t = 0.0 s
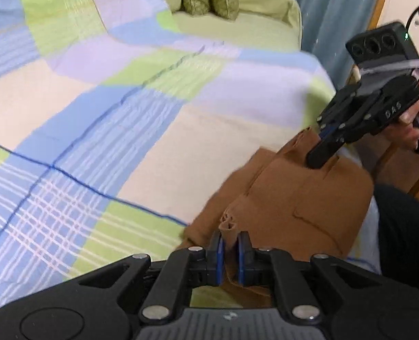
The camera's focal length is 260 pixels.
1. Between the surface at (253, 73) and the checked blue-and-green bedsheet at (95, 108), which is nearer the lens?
It's the checked blue-and-green bedsheet at (95, 108).
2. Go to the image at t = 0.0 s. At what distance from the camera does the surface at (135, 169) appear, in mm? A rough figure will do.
223 millimetres, roughly.
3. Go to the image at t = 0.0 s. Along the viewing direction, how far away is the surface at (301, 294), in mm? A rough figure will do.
The surface at (301, 294) sits about 63 millimetres away.
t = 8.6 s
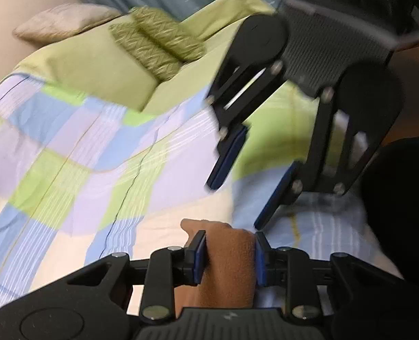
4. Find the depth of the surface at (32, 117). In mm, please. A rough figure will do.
542 millimetres, roughly.
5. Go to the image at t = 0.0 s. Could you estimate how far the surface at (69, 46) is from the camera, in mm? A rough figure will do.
It's 374 millimetres away.
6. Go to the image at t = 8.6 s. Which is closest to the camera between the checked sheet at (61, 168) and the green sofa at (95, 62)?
The checked sheet is nearer the lens.
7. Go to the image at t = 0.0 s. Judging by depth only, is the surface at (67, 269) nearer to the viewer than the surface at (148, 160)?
yes
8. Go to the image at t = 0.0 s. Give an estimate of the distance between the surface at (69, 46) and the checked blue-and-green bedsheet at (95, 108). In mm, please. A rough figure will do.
The distance is about 217 millimetres.
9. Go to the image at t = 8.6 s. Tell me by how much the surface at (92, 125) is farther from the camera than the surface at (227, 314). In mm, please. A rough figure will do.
Close to 571 millimetres.
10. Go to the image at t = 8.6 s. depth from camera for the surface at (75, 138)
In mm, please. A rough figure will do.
Around 594 millimetres.
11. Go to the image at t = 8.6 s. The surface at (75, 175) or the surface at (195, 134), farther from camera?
The surface at (75, 175).
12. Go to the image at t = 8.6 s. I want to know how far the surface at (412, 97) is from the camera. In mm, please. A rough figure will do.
746 millimetres or so.
